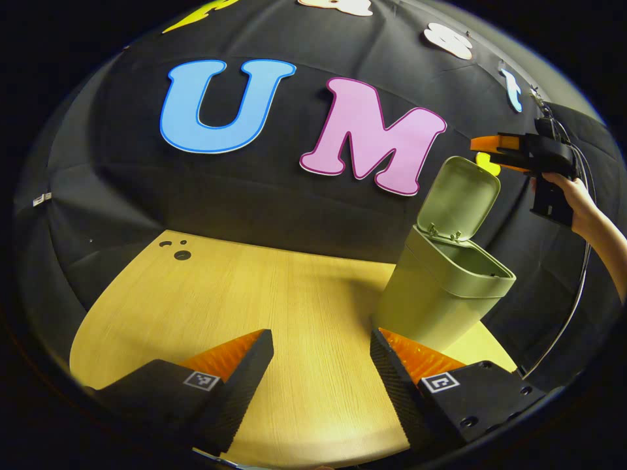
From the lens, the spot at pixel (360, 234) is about 25.9 inches away.
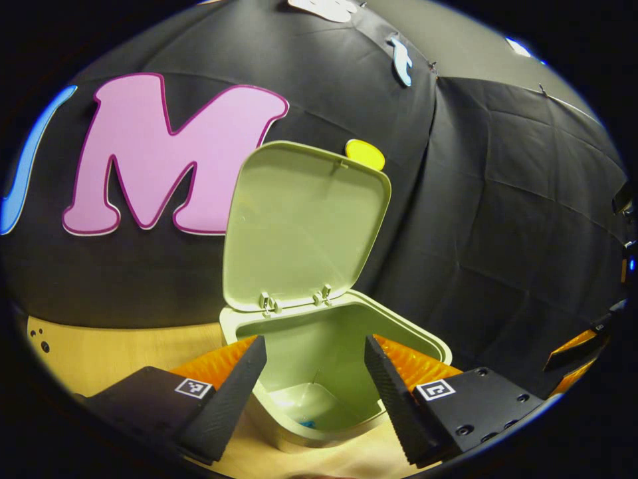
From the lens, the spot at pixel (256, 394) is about 4.2 inches away.
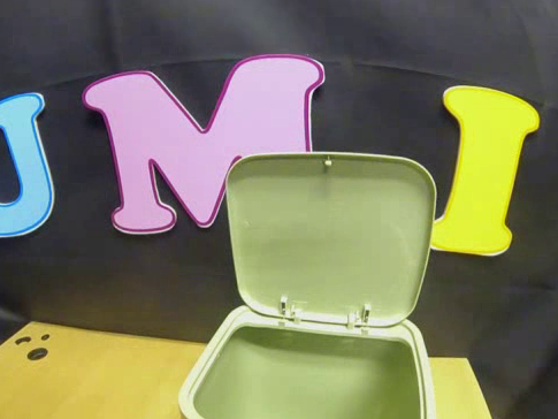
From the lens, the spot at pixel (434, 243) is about 22.0 inches away.
